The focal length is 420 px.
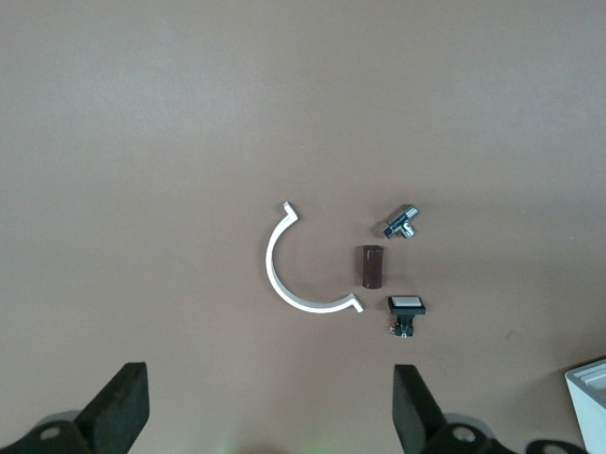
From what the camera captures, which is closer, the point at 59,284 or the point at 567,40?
the point at 567,40

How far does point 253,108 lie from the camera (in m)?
0.589

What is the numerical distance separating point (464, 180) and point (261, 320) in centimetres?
37.3

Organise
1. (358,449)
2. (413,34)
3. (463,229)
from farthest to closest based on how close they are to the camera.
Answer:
(358,449) → (463,229) → (413,34)

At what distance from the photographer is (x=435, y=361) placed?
0.672m

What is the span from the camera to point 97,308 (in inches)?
25.66

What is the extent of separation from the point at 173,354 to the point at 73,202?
28.4 centimetres

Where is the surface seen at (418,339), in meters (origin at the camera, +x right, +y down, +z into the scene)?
(0.184, 0.180, 0.664)

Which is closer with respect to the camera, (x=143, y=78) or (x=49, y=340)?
(x=143, y=78)

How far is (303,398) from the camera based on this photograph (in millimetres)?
686

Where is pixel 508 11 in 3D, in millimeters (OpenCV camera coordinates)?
(277, -291, 562)

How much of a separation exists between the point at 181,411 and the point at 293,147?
0.475 m

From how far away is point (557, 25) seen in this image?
566 millimetres

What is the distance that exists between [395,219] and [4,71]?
23.34 inches

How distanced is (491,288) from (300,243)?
305 millimetres

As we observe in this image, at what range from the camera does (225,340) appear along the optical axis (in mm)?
663

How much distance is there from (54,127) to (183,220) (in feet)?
0.742

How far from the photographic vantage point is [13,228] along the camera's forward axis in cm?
62.4

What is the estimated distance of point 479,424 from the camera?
27.34 inches

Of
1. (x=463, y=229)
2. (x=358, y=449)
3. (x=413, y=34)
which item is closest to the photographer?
(x=413, y=34)

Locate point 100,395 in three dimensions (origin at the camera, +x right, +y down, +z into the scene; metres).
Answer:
(-0.062, 0.052, 0.125)

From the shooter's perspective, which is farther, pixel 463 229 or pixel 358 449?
pixel 358 449

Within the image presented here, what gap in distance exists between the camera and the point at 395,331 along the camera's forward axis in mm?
649
